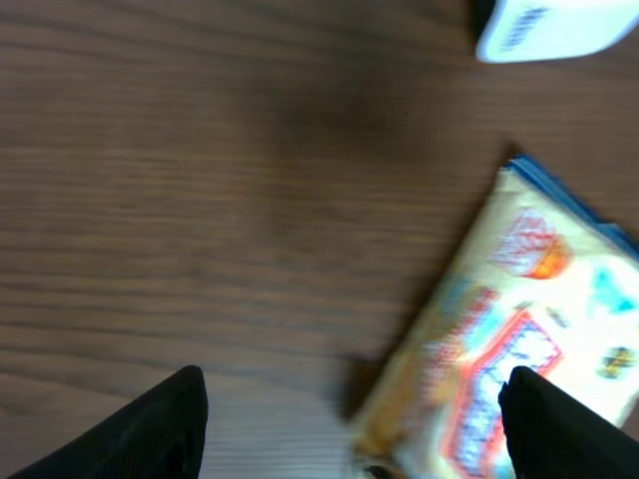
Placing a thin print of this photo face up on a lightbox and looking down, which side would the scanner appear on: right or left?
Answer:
right
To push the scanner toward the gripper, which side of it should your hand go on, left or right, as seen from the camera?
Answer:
right
